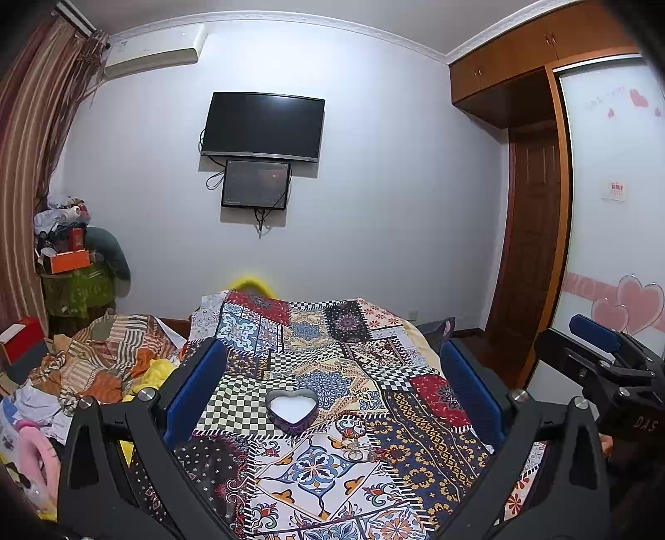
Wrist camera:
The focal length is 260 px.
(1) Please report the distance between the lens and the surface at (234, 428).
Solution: 36.4 cm.
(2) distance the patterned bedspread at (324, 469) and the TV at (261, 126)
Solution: 159.1 cm.
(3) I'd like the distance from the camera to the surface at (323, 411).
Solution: 43.8 cm.
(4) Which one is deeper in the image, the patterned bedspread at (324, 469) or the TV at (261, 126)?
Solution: The TV.
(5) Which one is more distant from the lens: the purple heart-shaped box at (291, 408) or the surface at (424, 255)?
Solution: The surface at (424, 255).
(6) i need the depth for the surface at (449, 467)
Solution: 25.2 cm.
